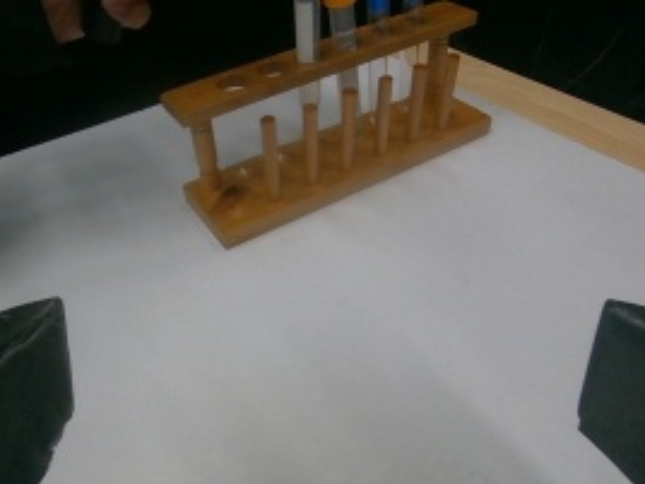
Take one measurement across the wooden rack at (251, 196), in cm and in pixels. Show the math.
Real span ≈ 19.7 cm
Opposite edges: (200, 168), (453, 83)
Apparent span = √((453 − 200)² + (168 − 83)²) = 267 px
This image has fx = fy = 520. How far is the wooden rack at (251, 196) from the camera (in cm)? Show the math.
Distance from the camera = focal length × real span ÷ apparent span = 520 × 19.7 ÷ 267 = 38.4 cm
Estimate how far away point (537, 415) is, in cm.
24.8
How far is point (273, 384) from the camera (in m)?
0.273
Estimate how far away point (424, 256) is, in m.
0.329
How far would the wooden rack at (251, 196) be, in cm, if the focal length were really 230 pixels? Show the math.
Distance from the camera = focal length × real span ÷ apparent span = 230 × 19.7 ÷ 267 = 17.0 cm
